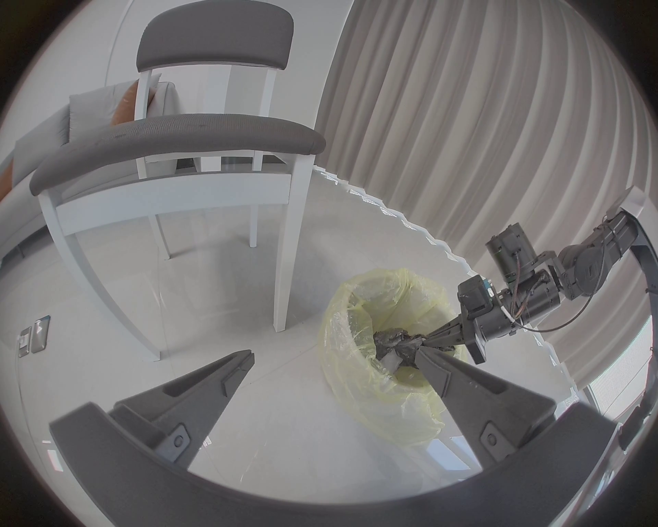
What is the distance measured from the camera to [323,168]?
1.863m

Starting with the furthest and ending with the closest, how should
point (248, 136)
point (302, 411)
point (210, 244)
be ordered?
point (210, 244) → point (302, 411) → point (248, 136)

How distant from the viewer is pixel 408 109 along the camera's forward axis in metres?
1.025

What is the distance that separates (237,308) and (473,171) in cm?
143.1

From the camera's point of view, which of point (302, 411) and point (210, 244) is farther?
point (210, 244)

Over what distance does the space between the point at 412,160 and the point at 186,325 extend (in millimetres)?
1566

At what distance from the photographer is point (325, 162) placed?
181.6 cm

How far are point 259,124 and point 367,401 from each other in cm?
33.7

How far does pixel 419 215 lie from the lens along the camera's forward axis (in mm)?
1242

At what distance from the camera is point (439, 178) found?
3.466 ft

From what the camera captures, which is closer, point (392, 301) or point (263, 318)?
point (392, 301)

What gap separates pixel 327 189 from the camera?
1459mm

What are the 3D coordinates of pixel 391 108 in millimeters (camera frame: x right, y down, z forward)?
(505, -1298, 1132)

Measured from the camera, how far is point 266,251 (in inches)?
26.57

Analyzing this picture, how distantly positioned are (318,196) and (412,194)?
736 millimetres

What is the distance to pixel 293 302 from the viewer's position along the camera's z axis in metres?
0.532

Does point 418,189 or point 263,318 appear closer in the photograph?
point 263,318

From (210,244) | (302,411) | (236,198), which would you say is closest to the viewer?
(236,198)

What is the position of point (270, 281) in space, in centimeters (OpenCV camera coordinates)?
(-19.8, 5.7, 56.8)

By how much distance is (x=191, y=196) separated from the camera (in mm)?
155

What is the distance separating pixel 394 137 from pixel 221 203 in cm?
152.0

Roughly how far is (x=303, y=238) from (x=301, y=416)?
67.4 cm

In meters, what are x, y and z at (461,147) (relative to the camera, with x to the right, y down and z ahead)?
(0.887, -0.796, 0.890)
